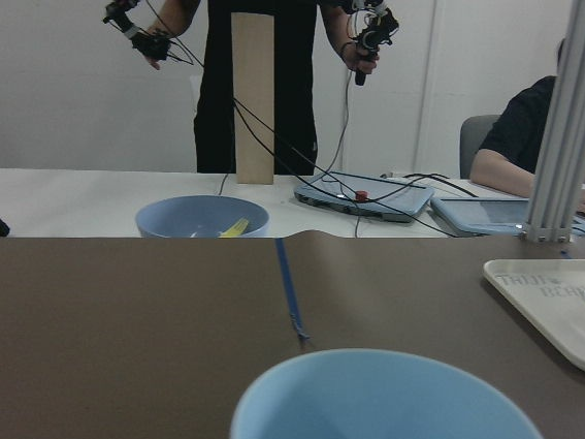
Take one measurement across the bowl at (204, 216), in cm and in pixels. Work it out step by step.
Real size ≈ 19.5 cm
Edges: (136, 216), (268, 216)
Size in pixels = 268 - 136 = 132 px
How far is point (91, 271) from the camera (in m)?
0.53
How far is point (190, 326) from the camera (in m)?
0.45
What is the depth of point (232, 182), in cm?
121.7
